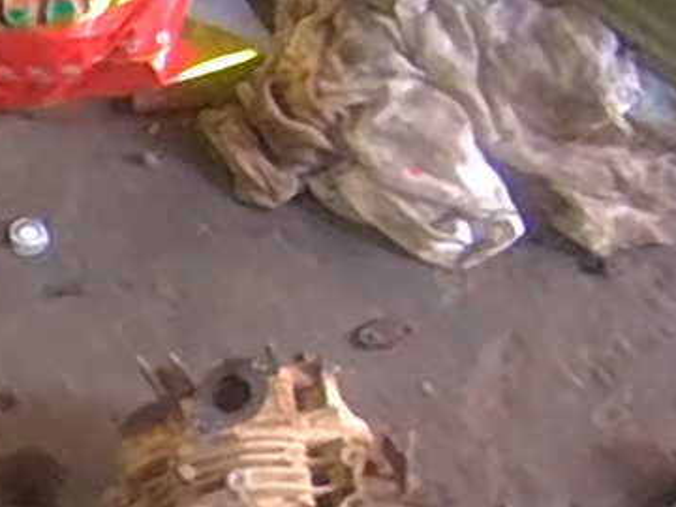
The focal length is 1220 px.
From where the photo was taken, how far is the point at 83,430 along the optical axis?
895mm

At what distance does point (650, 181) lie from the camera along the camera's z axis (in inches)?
36.71

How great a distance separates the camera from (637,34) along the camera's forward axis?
3.078 feet

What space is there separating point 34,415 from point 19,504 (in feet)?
0.22

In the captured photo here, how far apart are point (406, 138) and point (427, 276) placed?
10.8cm

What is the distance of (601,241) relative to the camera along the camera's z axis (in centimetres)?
92.0

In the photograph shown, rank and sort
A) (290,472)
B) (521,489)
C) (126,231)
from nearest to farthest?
(290,472) → (521,489) → (126,231)

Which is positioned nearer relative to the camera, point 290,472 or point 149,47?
point 290,472

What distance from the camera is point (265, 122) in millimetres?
953

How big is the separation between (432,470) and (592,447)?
0.379 ft

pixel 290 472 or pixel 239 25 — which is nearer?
pixel 290 472

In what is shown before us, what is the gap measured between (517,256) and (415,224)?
81 millimetres

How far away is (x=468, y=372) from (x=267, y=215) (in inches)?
7.70

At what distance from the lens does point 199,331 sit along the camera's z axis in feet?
3.01

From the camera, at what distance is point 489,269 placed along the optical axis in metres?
0.93

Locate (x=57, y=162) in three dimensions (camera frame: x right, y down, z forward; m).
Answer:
(-0.231, -0.075, 0.991)

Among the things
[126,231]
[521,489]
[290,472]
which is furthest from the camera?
[126,231]

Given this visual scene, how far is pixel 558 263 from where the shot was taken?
0.92m

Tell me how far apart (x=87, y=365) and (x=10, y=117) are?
0.23 meters

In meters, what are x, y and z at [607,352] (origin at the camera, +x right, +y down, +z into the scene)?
(0.196, 0.072, 0.898)

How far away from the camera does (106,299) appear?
0.94 m

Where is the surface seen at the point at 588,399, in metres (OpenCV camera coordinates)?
(0.180, 0.105, 0.888)

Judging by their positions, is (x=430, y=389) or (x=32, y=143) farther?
(x=32, y=143)
